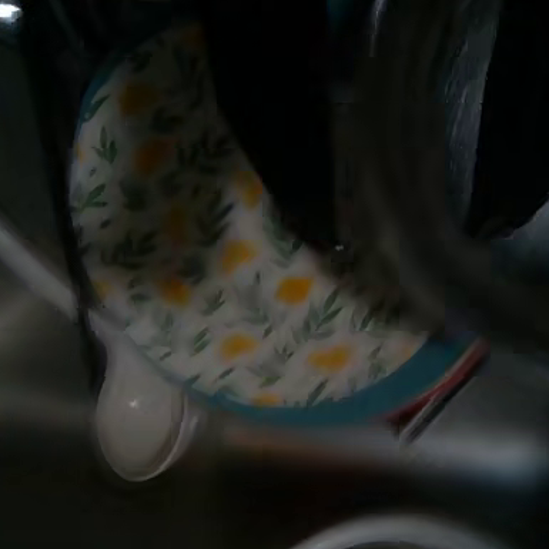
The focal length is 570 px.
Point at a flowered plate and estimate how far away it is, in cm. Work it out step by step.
Pixel: (210, 280)
Opposite edges: (87, 92), (366, 418)
Apparent size = sqrt((366 - 87)^2 + (418 - 92)^2) = 429 px
Physical size ≈ 19.8 cm
Depth = focal length * physical size / apparent size = 570 * 19.8 / 429 = 26.3 cm
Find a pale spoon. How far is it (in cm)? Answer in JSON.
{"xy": [141, 425], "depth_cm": 32.7}
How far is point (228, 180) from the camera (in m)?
0.25
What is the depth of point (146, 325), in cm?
29.4
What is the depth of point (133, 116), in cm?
24.0
